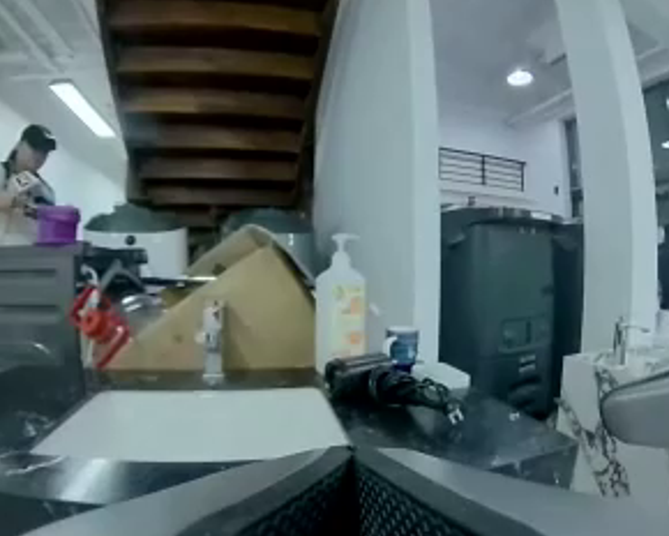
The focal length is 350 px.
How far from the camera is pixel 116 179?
12.697 feet

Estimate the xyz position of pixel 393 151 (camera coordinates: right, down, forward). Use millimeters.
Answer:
(223, -448, 1283)

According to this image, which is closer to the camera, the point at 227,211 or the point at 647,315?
the point at 647,315

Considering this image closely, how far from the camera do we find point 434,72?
1131mm

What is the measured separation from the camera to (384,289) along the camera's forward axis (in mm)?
1373

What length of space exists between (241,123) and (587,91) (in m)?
2.054

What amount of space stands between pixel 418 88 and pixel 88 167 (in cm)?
400.0

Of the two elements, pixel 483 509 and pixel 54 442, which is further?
pixel 54 442

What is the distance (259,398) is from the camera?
0.619 m

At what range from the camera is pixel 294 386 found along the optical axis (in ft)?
2.260

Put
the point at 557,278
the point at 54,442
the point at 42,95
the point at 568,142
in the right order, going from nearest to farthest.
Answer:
1. the point at 54,442
2. the point at 557,278
3. the point at 42,95
4. the point at 568,142

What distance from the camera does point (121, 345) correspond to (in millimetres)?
693

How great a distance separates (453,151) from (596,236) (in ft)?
12.582

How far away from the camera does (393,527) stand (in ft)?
0.260

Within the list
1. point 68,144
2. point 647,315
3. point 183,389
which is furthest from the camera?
point 68,144

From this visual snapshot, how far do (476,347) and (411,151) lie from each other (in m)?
0.754

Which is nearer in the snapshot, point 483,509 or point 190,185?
point 483,509

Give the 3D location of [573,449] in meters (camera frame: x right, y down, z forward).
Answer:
(0.317, 0.243, 0.375)

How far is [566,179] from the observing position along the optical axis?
4.881 meters

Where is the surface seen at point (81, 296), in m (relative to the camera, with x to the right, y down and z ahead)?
(-0.638, 0.071, 0.774)

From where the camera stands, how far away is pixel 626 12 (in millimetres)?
1400

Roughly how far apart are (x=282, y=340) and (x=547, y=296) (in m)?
1.143

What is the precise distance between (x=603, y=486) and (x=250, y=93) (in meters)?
2.596
